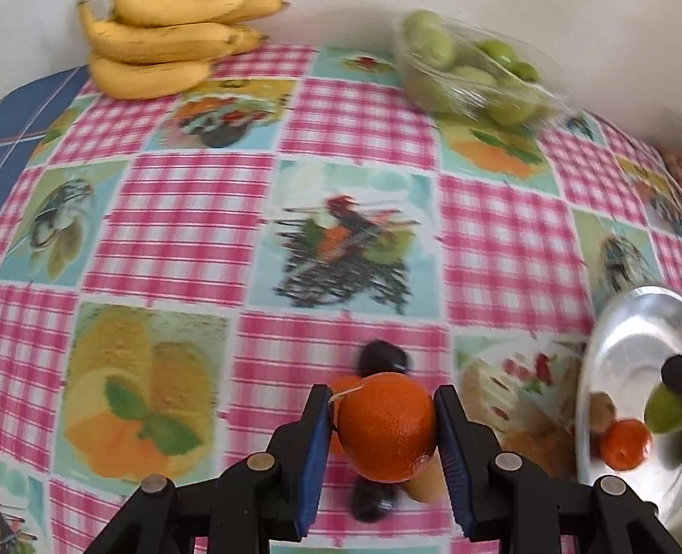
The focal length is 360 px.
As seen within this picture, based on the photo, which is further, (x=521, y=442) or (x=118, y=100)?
(x=118, y=100)

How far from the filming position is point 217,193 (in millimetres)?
241

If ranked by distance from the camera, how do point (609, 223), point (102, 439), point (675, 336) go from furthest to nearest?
point (609, 223), point (675, 336), point (102, 439)

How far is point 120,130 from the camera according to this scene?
275 millimetres

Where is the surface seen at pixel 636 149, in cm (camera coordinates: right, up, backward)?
(39.7, 18.9, -34.2)

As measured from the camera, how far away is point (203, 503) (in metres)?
0.066

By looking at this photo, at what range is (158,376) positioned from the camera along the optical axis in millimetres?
182

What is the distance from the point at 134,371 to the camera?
18.1 cm

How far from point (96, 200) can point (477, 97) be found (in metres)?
0.328

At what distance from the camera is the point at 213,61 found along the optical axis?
0.297m

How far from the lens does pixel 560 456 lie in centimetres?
17.1

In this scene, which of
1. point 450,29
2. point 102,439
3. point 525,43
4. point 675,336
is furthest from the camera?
point 525,43

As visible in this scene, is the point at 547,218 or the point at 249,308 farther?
the point at 547,218

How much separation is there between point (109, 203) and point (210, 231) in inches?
3.92

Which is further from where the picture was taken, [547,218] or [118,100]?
[118,100]

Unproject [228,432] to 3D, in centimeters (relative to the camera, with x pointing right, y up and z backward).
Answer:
(-6.2, -8.1, -17.2)

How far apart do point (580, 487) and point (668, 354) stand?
0.883ft

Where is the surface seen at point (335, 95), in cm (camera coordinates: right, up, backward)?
(-0.9, 17.3, -30.9)

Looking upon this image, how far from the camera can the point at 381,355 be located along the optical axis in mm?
173

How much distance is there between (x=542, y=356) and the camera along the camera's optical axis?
20.2 cm

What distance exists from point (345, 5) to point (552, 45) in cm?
24.8

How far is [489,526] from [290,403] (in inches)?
5.49

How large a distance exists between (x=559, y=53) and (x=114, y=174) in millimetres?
492
